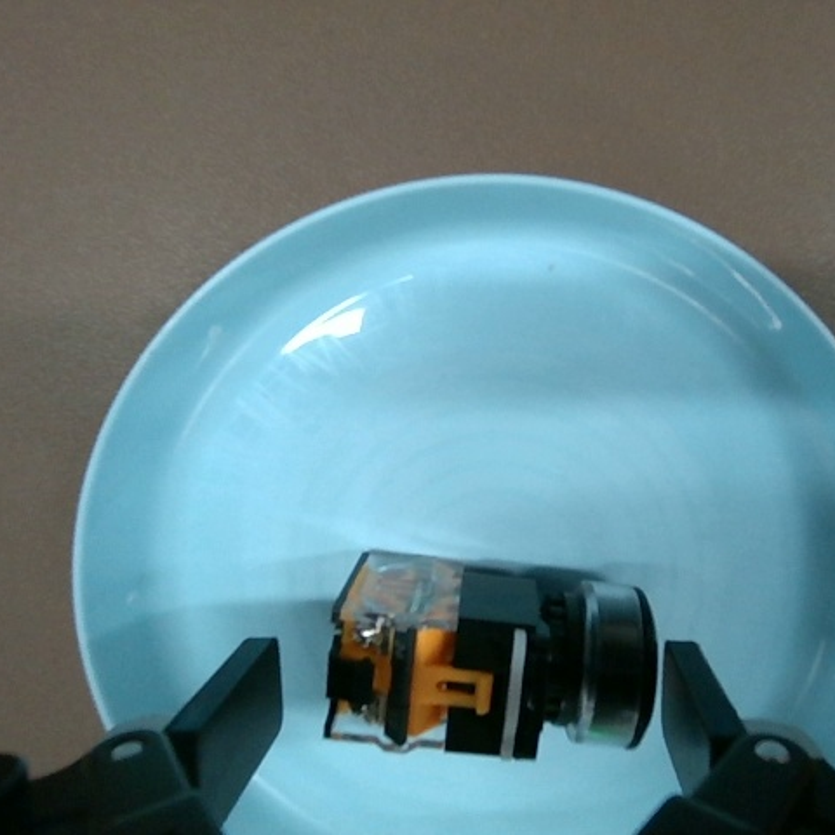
Q: Which way, up or down in the wrist camera picture, should the jaws move so they point straight at the blue plate at (526, 369)?
A: up
Q: What depth would a depth sensor at the camera report for the blue plate at (526, 369)? A rough figure will do.
A: 15 cm
